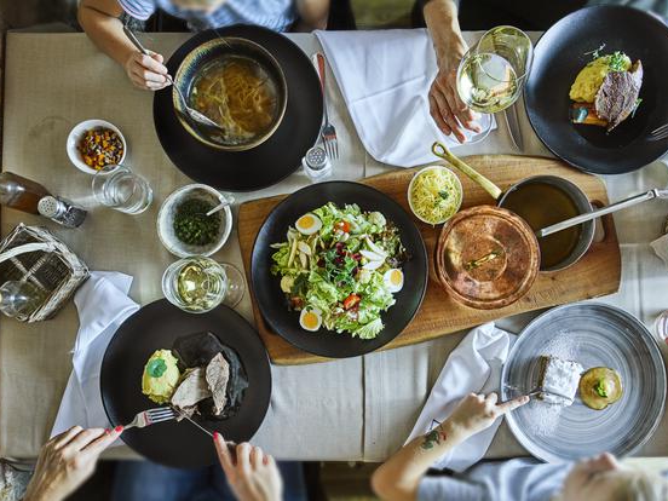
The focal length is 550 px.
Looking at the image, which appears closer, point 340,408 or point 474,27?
point 340,408

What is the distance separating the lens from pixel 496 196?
1.22 metres

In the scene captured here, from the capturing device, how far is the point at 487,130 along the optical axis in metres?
1.28

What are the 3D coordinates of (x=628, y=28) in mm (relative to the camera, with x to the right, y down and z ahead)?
(681, -513, 1260)

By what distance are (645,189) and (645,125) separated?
148 mm

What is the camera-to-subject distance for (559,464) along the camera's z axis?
117 cm

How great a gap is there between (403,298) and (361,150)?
14.4 inches

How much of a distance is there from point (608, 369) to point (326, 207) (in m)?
0.74

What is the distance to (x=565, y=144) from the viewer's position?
4.13 feet

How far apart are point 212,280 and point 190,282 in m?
0.05

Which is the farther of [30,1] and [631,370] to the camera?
[30,1]

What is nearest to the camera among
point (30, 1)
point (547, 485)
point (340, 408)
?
point (547, 485)

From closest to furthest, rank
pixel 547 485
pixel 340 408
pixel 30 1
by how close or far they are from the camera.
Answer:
pixel 547 485, pixel 340 408, pixel 30 1

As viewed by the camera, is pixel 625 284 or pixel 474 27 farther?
pixel 474 27

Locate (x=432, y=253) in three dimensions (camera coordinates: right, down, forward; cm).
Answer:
(23, 1, 125)

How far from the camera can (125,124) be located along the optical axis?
1.31 m

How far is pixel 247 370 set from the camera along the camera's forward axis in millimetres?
1240

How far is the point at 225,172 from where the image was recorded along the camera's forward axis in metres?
1.27

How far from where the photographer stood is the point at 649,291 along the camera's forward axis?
1.28m

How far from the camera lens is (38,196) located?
1.25 m

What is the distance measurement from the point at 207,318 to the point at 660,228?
1.08 meters

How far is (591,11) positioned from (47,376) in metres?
1.51

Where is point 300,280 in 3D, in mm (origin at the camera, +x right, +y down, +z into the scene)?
(-72, 64, 1191)
